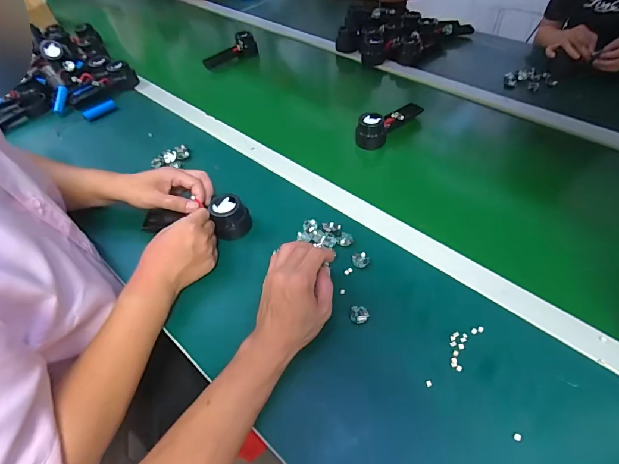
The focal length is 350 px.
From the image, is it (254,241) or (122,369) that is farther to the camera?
(254,241)

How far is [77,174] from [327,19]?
3.440 ft

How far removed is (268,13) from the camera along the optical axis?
129.6 centimetres

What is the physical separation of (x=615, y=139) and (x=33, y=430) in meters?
0.950

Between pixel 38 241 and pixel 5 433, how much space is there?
17.6cm

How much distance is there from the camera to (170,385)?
21.66 inches

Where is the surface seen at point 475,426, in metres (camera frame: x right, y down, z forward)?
(0.174, 0.203, 0.357)

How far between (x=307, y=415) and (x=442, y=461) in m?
0.143

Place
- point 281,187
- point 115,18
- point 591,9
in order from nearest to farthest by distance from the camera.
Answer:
point 281,187
point 591,9
point 115,18

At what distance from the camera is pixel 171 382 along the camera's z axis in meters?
0.552

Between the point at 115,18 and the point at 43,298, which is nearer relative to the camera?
the point at 43,298

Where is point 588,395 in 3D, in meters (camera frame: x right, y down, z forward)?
(0.296, 0.173, 0.353)

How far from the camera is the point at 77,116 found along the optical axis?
831mm

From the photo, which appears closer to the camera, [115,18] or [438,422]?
[438,422]

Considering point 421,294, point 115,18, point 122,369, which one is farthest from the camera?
point 115,18

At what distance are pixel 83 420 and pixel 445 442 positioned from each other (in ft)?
1.167

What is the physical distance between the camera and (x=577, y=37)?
70.9cm

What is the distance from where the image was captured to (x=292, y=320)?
0.385 m

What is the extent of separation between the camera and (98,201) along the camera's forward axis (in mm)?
573

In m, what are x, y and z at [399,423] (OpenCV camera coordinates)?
(0.095, 0.202, 0.366)

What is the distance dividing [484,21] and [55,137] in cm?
185.8

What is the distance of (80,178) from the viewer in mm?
552

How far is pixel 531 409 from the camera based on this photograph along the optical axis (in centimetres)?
35.7
